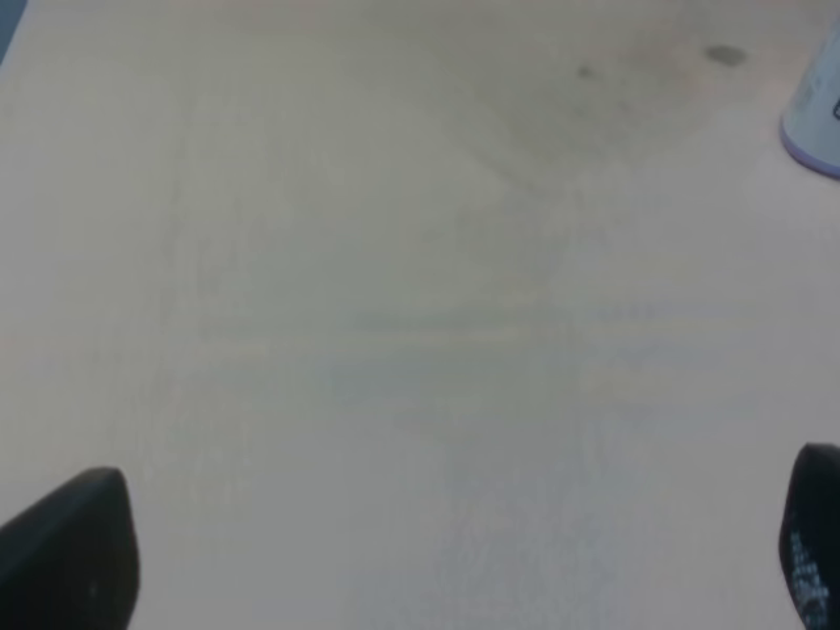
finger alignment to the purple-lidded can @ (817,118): 209 millimetres to the right, 6 millimetres up
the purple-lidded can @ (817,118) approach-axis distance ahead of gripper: 339 millimetres
